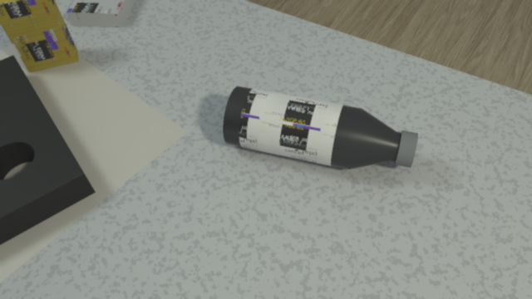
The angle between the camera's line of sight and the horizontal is 51 degrees.
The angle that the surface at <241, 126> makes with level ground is 59 degrees.
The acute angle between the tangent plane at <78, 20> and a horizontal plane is 90 degrees.
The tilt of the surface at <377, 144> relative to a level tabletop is 49 degrees.
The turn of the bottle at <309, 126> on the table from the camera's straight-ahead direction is 70 degrees.
